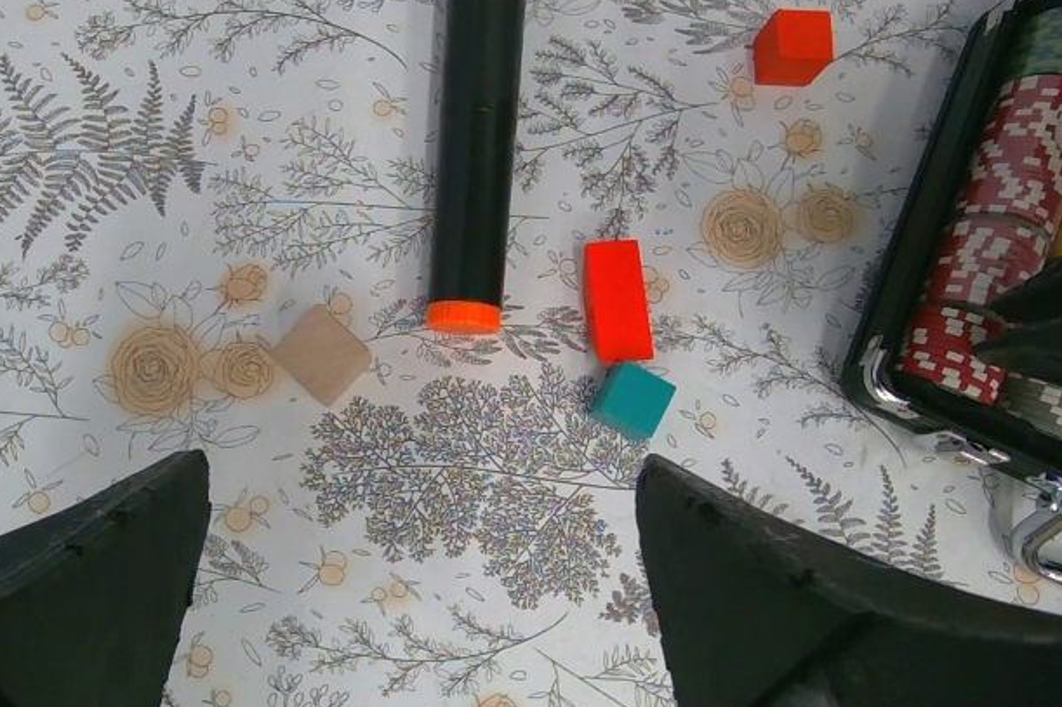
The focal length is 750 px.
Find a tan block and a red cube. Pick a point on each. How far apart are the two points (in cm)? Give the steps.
Tan block: at (322, 353), depth: about 32.2 cm
Red cube: at (793, 46), depth: about 33.8 cm
Gap in the image plane: about 25.5 cm
Depth gap = 33.8 - 32.2 = 1.6 cm
Distance = sqrt(gap in the image plane^2 + depth gap^2) = sqrt(25.5^2 + 1.6^2) = 25.6 cm
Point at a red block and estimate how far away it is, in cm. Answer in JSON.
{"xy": [617, 299], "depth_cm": 32.9}
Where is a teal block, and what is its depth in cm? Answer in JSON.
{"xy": [631, 400], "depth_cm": 31.4}
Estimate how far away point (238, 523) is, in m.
0.331
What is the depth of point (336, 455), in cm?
33.5
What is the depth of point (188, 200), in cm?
35.0
